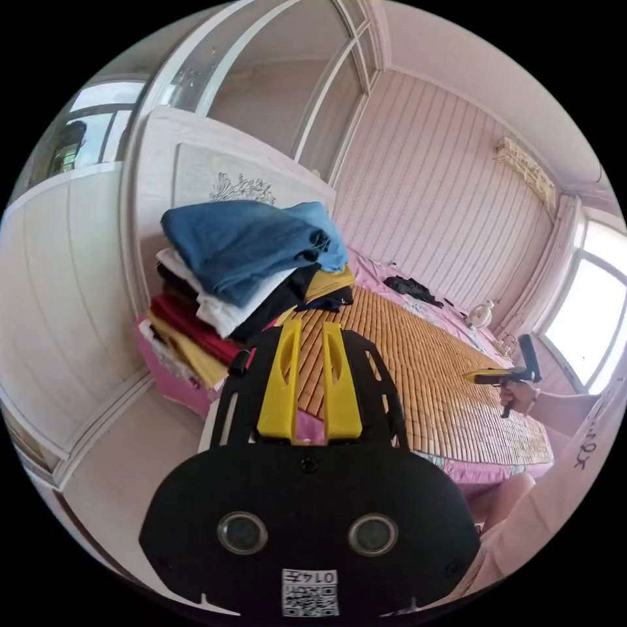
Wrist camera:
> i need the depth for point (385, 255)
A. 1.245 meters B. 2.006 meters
B. 2.006 meters
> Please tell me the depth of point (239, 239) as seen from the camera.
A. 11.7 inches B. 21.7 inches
A. 11.7 inches
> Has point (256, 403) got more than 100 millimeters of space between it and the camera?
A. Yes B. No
B. No
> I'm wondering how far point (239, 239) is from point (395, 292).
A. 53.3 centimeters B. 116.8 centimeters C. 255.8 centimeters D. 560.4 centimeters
B. 116.8 centimeters
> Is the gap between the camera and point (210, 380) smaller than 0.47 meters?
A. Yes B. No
A. Yes
